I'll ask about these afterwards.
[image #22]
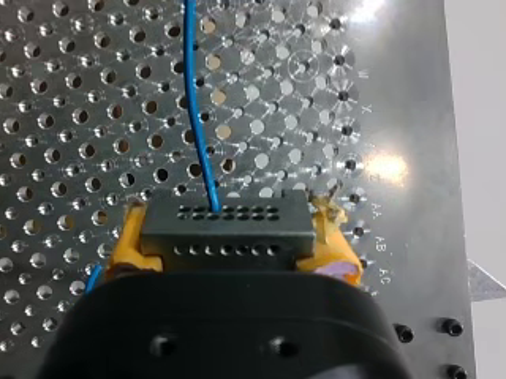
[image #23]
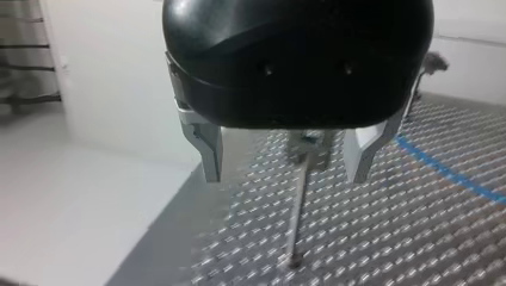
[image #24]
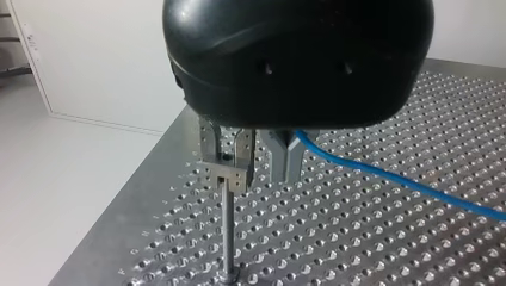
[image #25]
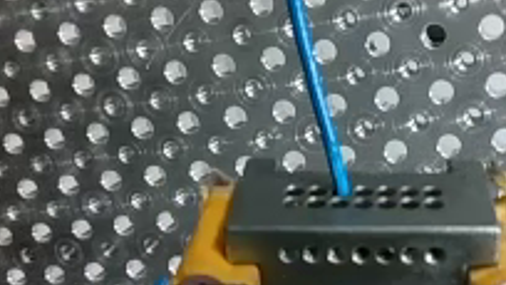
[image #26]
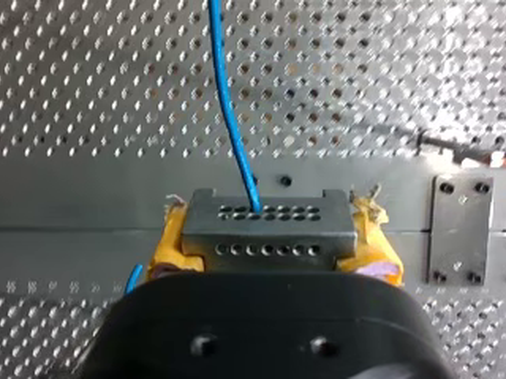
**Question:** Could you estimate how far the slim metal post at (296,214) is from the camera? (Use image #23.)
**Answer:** approximately 28.8 cm

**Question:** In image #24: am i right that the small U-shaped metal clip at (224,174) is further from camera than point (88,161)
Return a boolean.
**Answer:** false

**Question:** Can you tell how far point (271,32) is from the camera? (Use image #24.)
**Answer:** approximately 7.3 cm

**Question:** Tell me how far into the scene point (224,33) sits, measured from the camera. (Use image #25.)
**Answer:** approximately 30.7 cm

